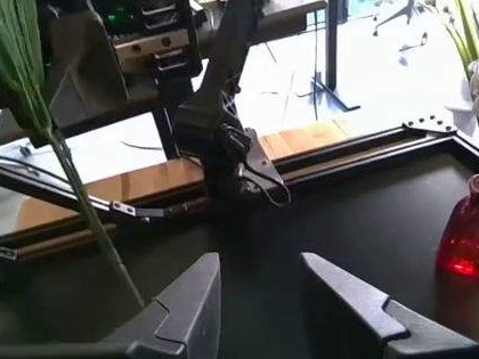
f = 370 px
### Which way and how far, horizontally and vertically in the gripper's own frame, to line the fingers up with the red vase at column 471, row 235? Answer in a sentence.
Aligning the claw with the red vase at column 471, row 235 in the gripper frame takes 9.7 inches right and 4.4 inches down.

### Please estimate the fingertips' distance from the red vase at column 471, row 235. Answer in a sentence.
Right now, the red vase at column 471, row 235 is 14.8 inches from the gripper tips.

